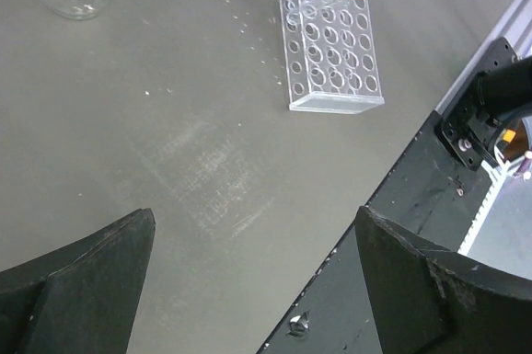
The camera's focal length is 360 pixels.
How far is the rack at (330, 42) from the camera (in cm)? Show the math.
Actual size ≈ 7.8 cm
Opposite edges: (283, 36), (370, 27)
Size in pixels = √((370 - 283)² + (36 - 27)²) = 87 px
Depth = focal length · actual size / size in pixels = 360 · 7.8 / 87 = 32.3 cm
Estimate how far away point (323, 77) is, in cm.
28.5
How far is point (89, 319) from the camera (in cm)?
9.4
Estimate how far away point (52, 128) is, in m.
0.22
